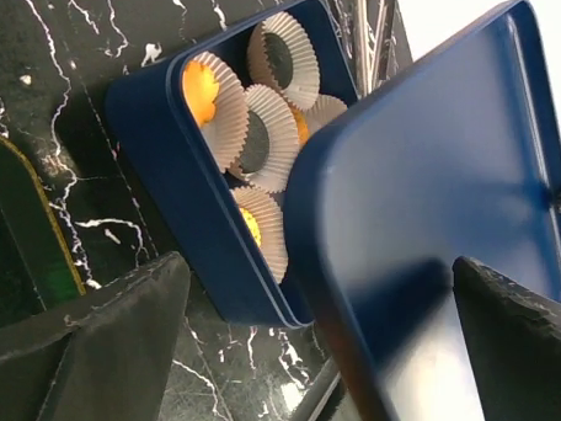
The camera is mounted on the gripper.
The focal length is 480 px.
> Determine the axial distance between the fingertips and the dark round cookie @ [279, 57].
0.256 metres
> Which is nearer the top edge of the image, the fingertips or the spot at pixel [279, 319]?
The fingertips
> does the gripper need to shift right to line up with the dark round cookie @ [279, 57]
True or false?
False
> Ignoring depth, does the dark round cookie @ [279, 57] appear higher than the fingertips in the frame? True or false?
True
